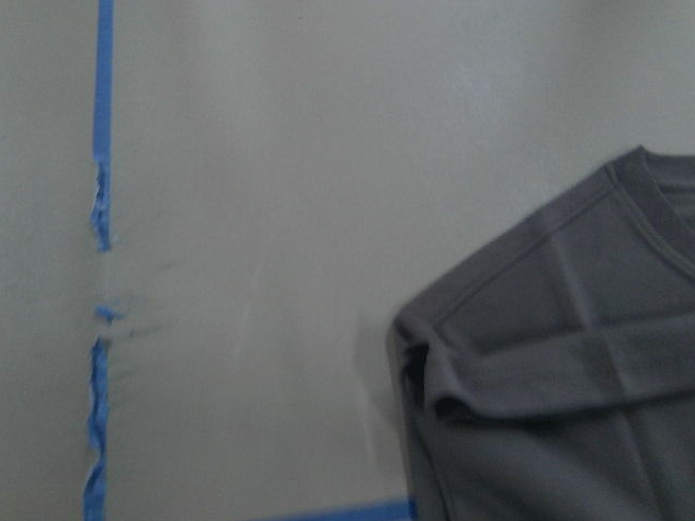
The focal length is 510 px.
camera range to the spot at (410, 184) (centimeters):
27.5
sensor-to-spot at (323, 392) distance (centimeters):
23.6
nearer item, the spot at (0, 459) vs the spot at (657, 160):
spot at (0, 459)
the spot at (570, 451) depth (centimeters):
22.4
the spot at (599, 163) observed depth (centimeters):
27.9
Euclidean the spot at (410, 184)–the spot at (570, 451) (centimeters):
15.0
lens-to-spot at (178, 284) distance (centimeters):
25.6
